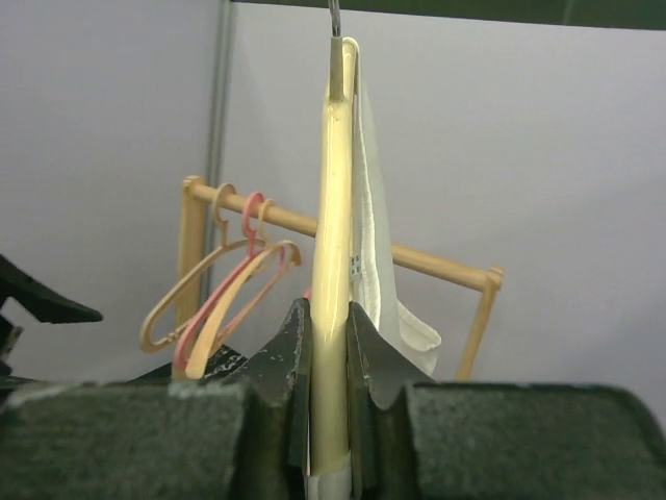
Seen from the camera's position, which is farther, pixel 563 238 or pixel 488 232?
pixel 488 232

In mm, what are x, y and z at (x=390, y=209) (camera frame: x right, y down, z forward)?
(115, -95, 872)

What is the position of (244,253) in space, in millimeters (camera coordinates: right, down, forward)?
(-258, -2, 1132)

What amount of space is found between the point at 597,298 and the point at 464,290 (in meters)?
0.228

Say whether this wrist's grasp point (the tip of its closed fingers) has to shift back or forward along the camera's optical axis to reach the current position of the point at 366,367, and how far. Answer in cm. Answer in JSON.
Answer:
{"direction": "back", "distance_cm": 6.4}

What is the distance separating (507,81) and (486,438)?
79.7cm

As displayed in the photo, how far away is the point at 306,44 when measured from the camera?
34.82 inches

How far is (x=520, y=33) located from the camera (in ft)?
2.237

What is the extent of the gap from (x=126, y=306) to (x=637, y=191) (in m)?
1.109

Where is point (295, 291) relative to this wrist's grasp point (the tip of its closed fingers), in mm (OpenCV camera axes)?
(-107, 75, 904)

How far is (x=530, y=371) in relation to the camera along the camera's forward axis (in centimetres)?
78.2

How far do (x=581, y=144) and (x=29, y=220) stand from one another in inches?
39.98

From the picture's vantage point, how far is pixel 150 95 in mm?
900

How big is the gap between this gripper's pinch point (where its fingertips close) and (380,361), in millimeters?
63

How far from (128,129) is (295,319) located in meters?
0.933

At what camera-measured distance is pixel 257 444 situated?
1.92 inches

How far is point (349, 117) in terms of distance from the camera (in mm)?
158

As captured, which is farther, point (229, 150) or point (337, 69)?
point (229, 150)

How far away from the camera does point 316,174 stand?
3.087ft

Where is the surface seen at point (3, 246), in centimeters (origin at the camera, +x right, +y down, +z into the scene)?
(-63.2, -1.5, 76.3)

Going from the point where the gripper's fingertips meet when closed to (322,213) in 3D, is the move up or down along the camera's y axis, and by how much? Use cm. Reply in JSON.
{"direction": "up", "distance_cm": 3.3}

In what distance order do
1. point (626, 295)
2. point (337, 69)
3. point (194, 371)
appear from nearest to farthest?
1. point (337, 69)
2. point (194, 371)
3. point (626, 295)

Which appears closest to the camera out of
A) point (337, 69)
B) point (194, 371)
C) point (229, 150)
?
point (337, 69)

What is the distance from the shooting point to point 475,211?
779 mm

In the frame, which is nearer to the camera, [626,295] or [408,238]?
[626,295]

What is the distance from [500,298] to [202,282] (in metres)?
0.828

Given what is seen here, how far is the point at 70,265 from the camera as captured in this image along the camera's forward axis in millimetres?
877
